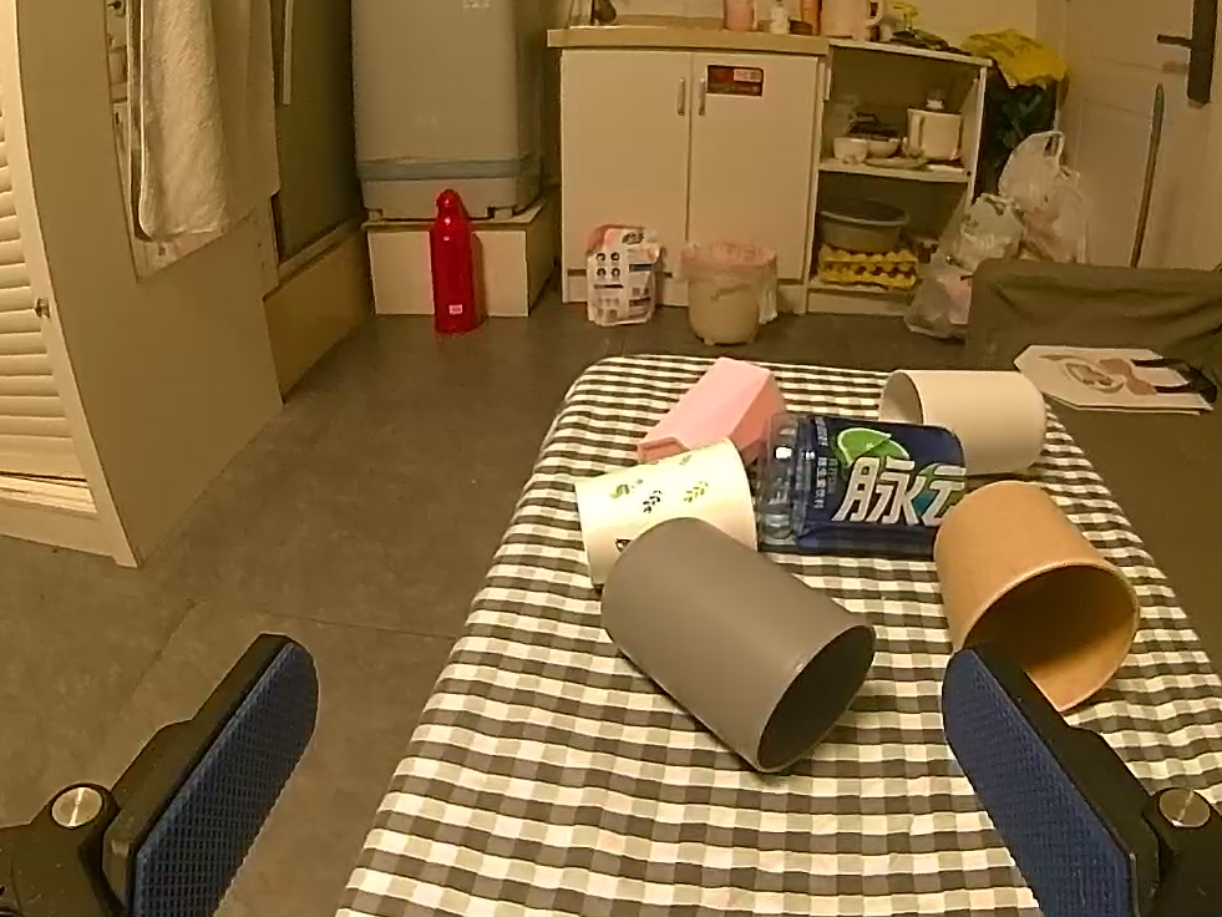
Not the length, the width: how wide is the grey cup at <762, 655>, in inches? The estimated width of the grey cup at <762, 655> is 2.6 inches.
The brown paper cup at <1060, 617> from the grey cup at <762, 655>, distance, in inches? As the crow flies, the brown paper cup at <1060, 617> to the grey cup at <762, 655> is 7.0 inches.
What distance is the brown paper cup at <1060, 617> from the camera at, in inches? The camera's distance to the brown paper cup at <1060, 617> comes out to 12.8 inches.
